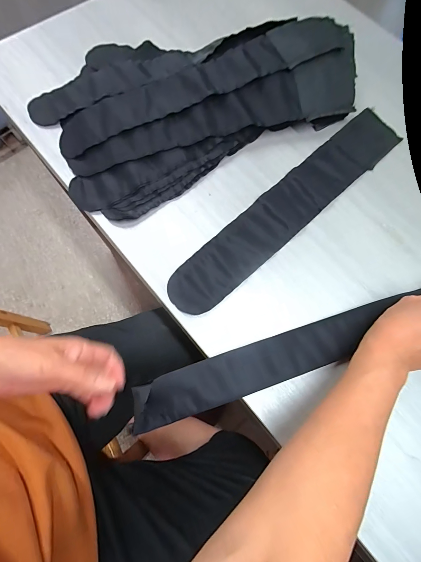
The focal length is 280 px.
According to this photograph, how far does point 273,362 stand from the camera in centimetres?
30.4

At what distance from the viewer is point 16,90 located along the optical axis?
1.380 ft

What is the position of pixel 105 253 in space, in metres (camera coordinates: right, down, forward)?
(-0.417, -0.109, 1.092)

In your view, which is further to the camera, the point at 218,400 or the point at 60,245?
the point at 60,245

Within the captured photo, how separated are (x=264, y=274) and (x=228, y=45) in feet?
1.105

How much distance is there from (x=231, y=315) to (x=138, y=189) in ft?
0.674

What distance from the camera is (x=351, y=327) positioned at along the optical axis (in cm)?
32.3

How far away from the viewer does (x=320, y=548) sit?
177mm

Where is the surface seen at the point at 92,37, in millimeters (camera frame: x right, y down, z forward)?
(-189, -389, 441)

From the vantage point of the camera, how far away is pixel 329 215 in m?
0.376

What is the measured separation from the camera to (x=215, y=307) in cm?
33.3

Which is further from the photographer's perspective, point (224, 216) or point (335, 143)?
point (335, 143)

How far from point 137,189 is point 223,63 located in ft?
0.733

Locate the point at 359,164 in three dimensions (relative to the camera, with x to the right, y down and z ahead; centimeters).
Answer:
(21.7, -16.8, 40.1)

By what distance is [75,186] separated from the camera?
0.370m

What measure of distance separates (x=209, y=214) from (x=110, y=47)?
33.7 cm

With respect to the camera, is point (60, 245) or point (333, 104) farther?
point (60, 245)

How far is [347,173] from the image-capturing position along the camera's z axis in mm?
395

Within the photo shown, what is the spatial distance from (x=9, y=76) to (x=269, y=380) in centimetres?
58.8

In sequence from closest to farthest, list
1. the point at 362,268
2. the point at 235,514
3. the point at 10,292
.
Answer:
1. the point at 235,514
2. the point at 362,268
3. the point at 10,292

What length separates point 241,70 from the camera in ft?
1.251

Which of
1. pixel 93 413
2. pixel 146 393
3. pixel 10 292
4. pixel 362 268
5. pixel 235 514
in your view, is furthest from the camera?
pixel 10 292

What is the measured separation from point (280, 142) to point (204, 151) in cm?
11.8
